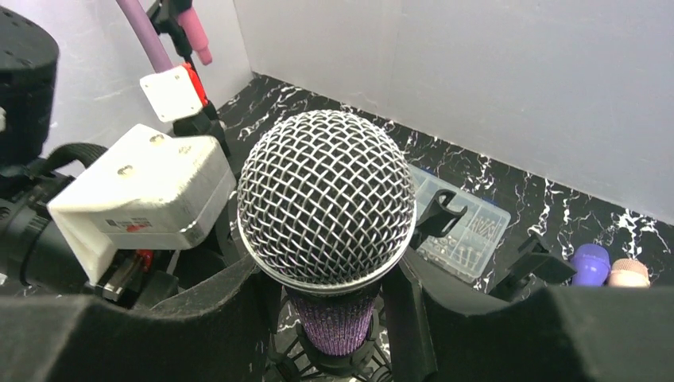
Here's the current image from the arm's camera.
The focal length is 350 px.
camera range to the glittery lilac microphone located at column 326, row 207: 0.082 metres.
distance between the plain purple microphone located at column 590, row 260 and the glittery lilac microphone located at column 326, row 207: 0.577 metres.
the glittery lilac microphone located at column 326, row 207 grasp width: 0.047 metres.
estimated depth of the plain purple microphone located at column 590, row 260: 0.507 metres.
